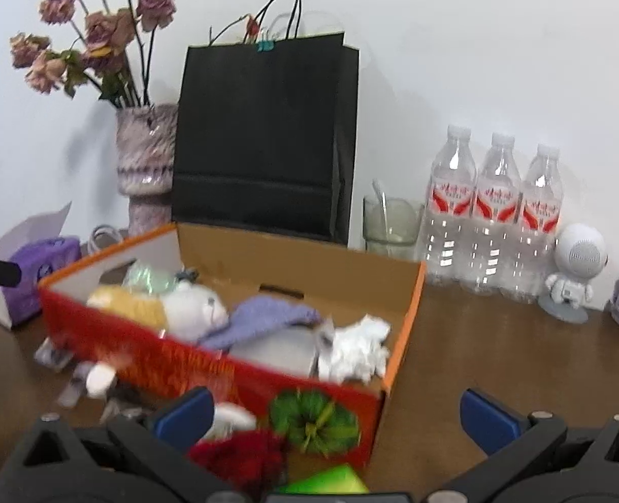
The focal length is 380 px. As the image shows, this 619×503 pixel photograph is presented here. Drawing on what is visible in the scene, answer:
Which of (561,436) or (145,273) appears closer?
(561,436)

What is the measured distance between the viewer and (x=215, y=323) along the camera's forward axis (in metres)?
0.338

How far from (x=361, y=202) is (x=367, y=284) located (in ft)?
0.657

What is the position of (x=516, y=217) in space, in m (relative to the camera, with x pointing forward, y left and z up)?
(0.463, -0.281, 0.054)

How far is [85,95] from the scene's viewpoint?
733 millimetres

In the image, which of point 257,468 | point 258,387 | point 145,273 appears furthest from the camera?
point 145,273

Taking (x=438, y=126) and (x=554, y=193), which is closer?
(x=554, y=193)

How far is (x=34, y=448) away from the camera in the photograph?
0.060m

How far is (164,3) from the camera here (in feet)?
1.376

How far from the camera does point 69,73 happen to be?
1.612 feet

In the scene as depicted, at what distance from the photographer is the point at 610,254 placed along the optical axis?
0.457 m

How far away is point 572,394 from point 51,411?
479 millimetres

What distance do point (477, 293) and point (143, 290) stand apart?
43.9 centimetres

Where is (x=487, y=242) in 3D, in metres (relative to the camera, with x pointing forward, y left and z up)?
(0.484, -0.245, 0.018)

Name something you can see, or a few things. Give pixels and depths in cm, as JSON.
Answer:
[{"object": "box", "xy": [215, 356], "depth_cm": 22.1}]

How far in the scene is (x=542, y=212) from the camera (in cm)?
43.7

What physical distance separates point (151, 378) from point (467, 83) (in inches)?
21.03

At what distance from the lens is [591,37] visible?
1.237ft
